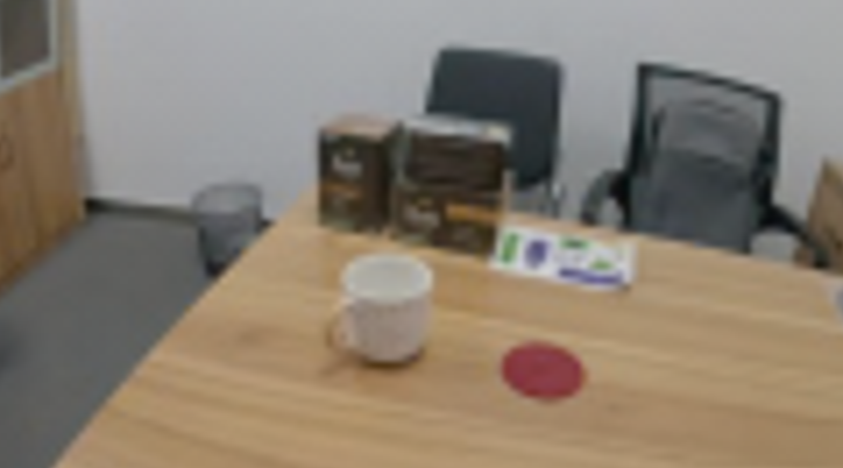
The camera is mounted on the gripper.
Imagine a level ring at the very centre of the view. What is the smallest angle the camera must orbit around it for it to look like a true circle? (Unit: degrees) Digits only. 63
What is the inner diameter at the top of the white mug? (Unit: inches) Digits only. 3.4
